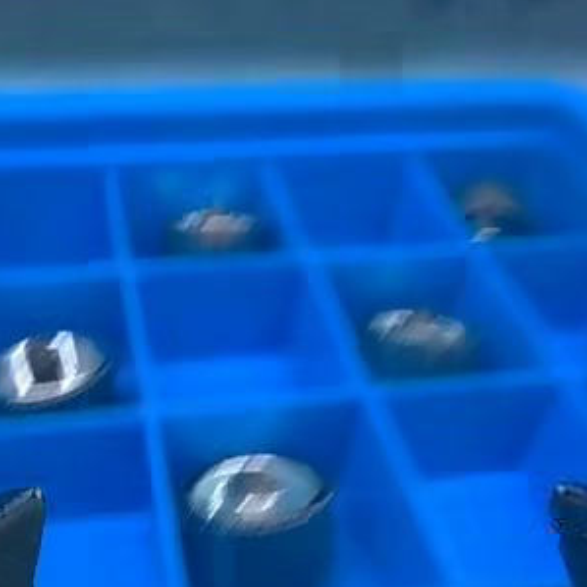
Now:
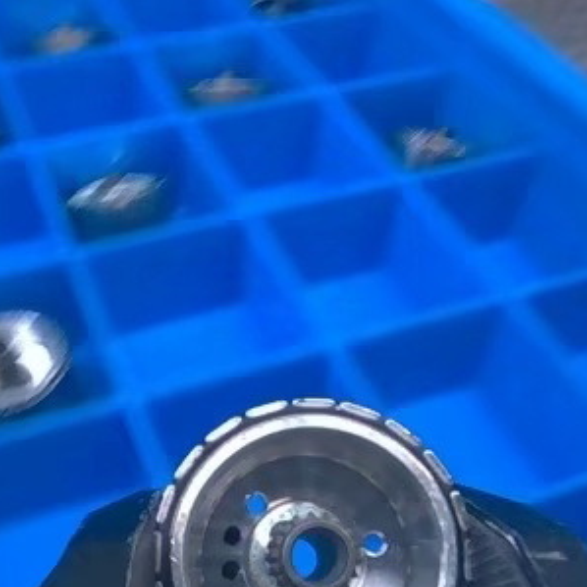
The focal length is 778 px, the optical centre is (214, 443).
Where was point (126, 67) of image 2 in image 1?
[291, 284]
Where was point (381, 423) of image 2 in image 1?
moved
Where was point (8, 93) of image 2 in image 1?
[136, 302]
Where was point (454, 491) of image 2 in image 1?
on the gripper
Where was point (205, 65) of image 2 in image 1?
[391, 291]
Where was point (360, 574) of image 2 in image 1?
out of view
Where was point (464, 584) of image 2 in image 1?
on the gripper
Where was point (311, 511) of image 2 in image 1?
moved
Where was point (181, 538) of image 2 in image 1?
moved
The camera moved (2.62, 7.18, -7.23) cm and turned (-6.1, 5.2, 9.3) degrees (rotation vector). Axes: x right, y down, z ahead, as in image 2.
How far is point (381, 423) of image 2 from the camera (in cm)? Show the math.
In image 1: it moved, so can't triangulate
Estimated depth ≈ 9.2 cm
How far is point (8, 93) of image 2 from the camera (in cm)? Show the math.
In image 1: (136, 302)
Lens distortion: small
Without the rotation = (136, 302) rotated by (6.1, -5.2, -9.3) degrees = (32, 233)
Parallax in y = 233 − 93 = 140 px
Pixels from centre = 233 − 443 = -210 px
Depth = (focal length × move down − pixels from centre × move ahead) ÷ parallax = (778 × 7.18 − (-210) × (-7.23)) ÷ 140 = (5586.04 − 1518.3) ÷ 140 = 4067.74 ÷ 140 = 29.1 cm
